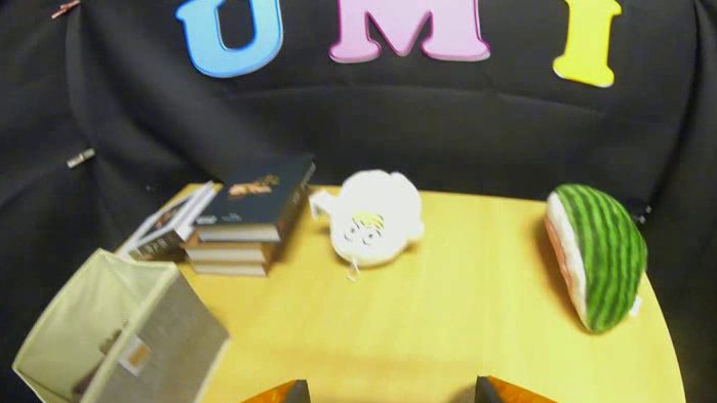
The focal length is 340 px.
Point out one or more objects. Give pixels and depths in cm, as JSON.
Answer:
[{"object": "books", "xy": [246, 223], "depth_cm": 51.6}, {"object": "desk", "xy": [446, 310], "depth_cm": 44.8}, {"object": "storage box", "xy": [123, 351], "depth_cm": 25.5}]

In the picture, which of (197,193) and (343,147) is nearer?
(197,193)

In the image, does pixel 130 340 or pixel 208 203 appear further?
pixel 208 203

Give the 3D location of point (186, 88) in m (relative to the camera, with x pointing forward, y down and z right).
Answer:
(0.845, -0.395, -0.504)

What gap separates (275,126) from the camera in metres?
0.87

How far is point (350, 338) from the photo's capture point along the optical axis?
42.6 centimetres

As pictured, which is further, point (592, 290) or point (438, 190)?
point (438, 190)

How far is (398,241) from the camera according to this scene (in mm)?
537

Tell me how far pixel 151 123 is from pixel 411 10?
0.83 m

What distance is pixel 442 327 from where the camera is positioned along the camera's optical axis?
0.42 m

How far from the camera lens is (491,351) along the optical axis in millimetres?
368

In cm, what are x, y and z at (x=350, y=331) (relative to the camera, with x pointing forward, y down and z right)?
(43.7, 20.7, -1.5)

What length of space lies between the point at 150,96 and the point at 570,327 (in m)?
1.21

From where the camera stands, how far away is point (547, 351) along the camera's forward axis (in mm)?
347

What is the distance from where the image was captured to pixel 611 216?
393 millimetres

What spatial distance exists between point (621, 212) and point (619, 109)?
0.47 meters

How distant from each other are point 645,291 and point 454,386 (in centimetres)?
38.4

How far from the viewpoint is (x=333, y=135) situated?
33.73 inches
